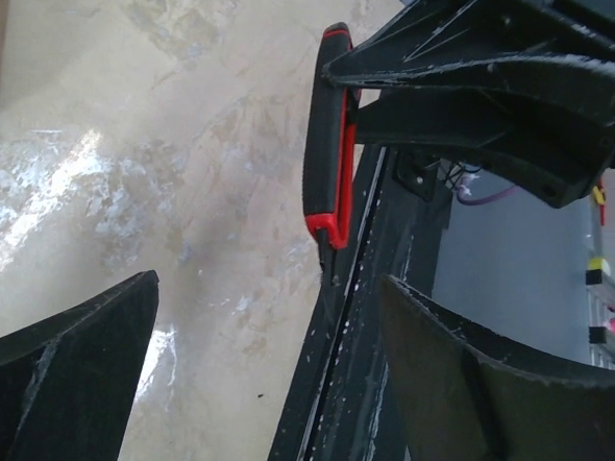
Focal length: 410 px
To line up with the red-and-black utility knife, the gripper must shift right.
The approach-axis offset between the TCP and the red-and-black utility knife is 0.068 meters.
